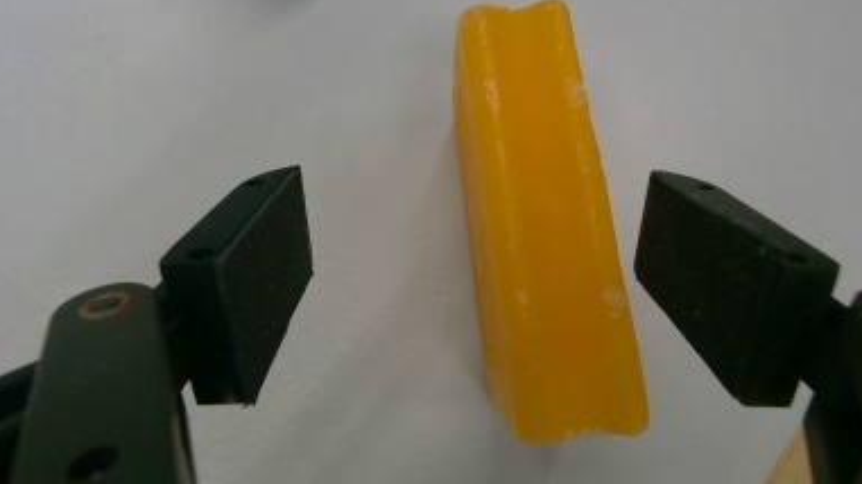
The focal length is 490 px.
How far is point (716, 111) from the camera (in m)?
0.198
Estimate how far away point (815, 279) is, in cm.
7.1
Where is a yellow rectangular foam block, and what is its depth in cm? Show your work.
Location: (566, 378)
Opposite edges: (499, 8), (574, 433)
Size in pixels = sqrt((574 - 499)^2 + (433 - 8)^2) = 432 px
True size: about 10.5 cm
Distance = focal length * true size / size in pixels = 490 * 10.5 / 432 = 11.9 cm
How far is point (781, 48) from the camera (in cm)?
20.7
